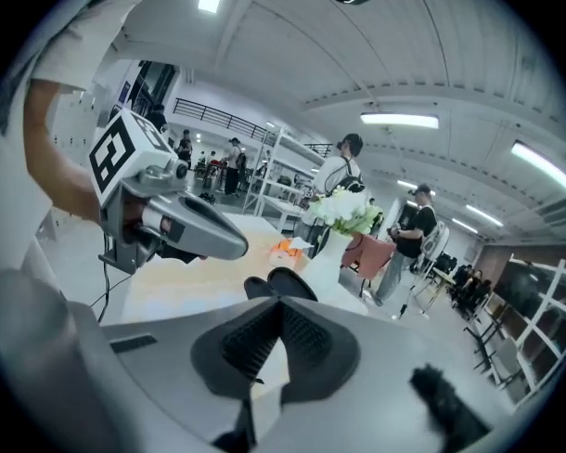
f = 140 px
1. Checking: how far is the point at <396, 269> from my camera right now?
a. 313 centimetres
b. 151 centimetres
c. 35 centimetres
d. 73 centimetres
b.
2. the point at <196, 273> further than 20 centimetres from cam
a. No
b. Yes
b.
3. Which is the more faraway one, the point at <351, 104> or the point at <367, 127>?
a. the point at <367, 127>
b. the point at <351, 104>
a.
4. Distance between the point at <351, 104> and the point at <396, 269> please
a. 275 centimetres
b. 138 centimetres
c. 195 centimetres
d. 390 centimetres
a.
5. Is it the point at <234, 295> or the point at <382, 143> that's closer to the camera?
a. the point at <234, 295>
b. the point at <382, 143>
a.
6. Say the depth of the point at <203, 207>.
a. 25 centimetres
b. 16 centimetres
b.
